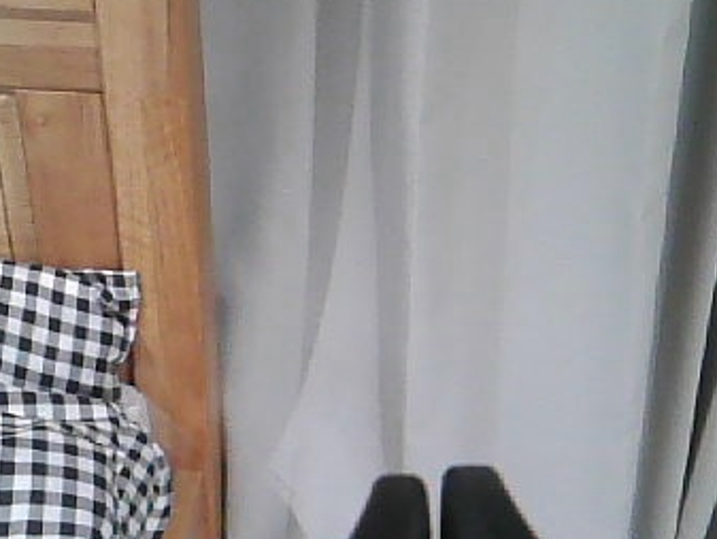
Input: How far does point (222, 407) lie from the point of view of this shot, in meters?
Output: About 0.989 m.
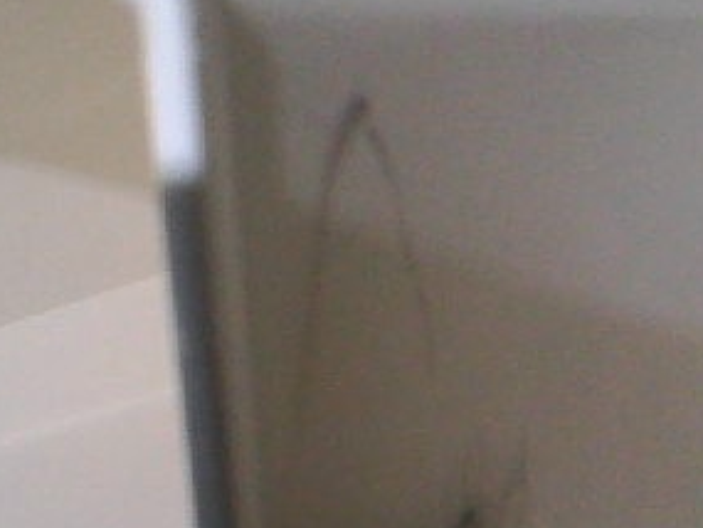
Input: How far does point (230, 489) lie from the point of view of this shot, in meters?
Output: About 0.091 m.
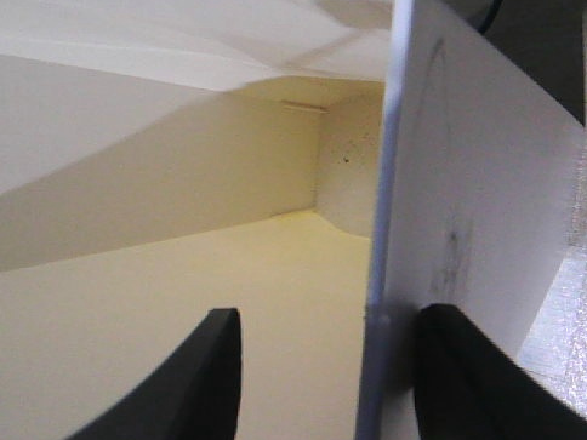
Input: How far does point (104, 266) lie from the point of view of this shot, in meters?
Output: About 0.401 m.
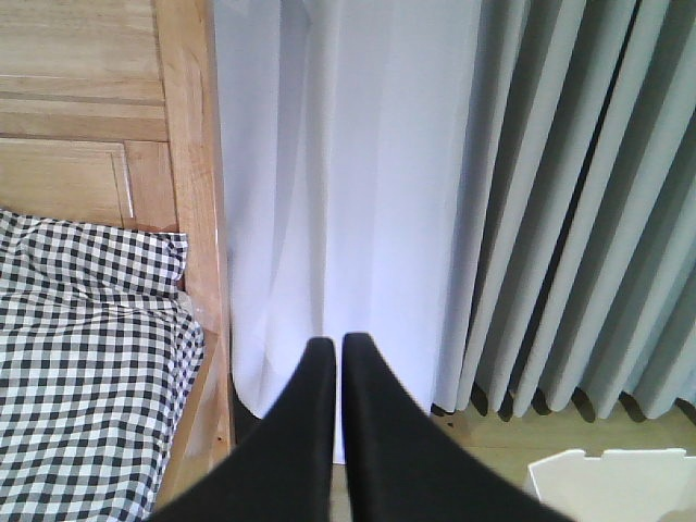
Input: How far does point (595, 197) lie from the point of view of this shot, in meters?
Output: About 1.028 m.
